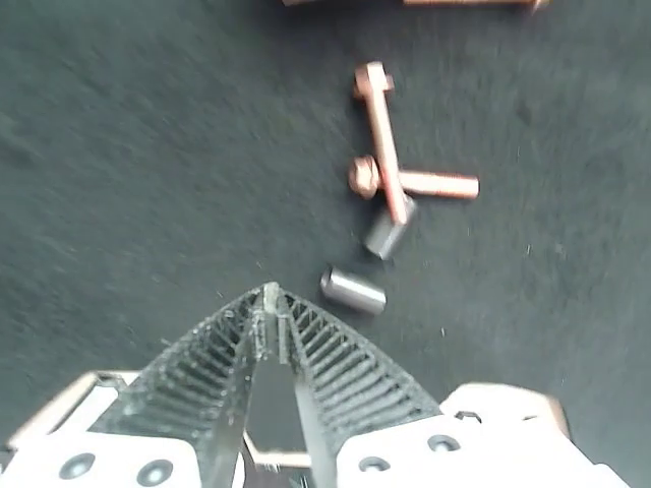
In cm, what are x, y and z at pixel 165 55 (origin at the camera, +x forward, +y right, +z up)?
(19.9, -6.4, 7.8)

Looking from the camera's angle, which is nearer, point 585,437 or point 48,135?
point 48,135

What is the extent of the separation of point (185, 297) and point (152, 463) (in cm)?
16.8

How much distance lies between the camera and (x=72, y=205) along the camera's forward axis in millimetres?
210

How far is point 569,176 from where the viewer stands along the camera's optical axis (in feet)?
0.820

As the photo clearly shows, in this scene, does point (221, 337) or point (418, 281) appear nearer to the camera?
point (221, 337)

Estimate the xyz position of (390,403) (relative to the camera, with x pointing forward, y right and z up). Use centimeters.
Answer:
(8.9, 1.4, -3.2)

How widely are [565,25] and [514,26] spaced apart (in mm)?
27

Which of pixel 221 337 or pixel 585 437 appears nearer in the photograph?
pixel 221 337

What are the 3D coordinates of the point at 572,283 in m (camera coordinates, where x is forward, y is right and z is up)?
(0.267, 0.148, -0.027)

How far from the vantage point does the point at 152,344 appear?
23.7 centimetres

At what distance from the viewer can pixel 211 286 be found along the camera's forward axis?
9.19 inches

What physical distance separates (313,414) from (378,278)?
0.536 feet

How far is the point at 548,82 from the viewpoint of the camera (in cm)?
23.5

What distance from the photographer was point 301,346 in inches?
4.32

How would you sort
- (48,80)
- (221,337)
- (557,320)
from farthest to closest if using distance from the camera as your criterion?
(557,320), (48,80), (221,337)

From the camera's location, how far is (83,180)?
208 millimetres

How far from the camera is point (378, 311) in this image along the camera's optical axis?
25.3 cm

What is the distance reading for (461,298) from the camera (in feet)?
0.854

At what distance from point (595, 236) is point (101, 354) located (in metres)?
0.274

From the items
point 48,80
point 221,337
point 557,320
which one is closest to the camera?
point 221,337

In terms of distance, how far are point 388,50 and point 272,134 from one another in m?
0.067
